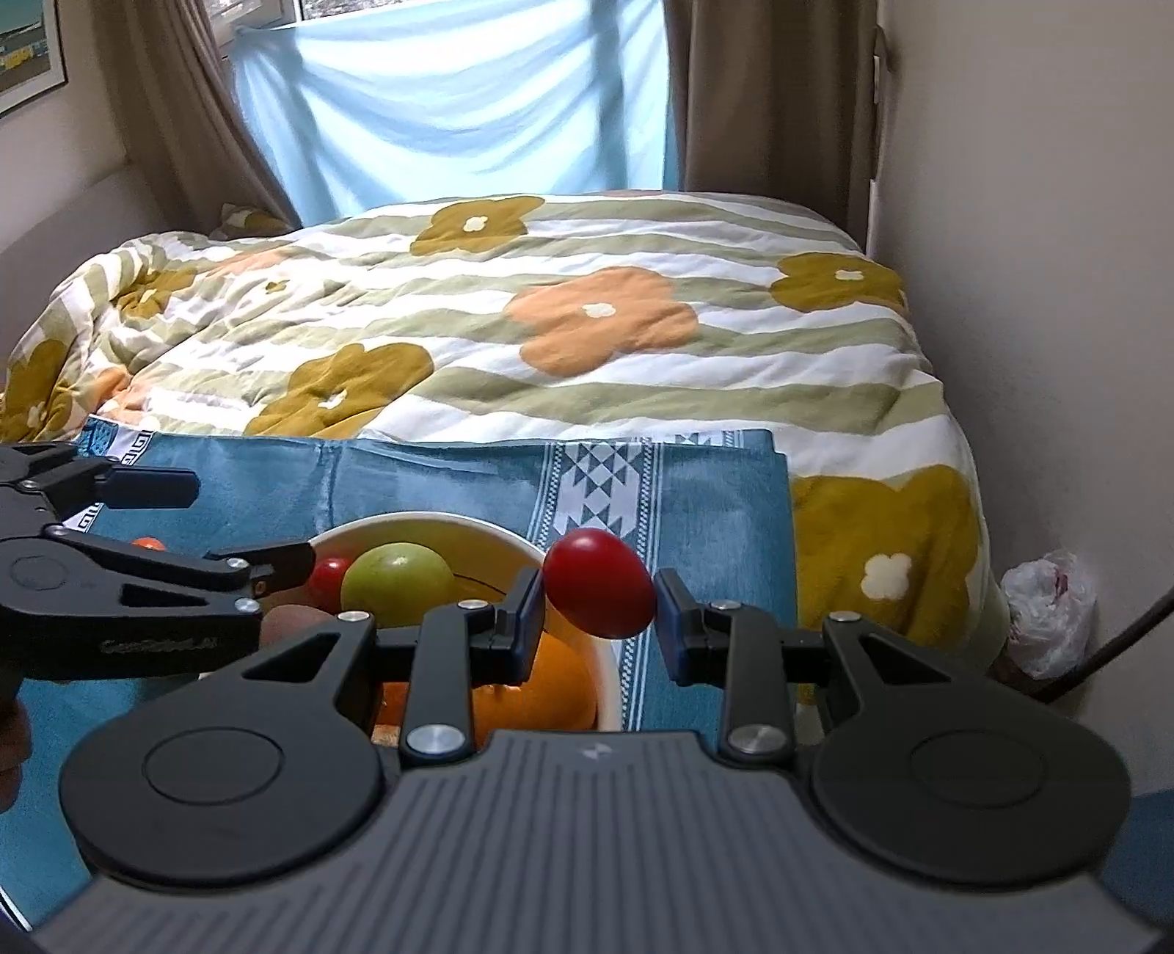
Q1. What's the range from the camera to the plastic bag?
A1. 18.1 inches.

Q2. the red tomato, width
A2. 1.2 inches.

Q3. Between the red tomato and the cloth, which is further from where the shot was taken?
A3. The cloth.

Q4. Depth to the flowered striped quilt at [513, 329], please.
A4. 30.5 inches.

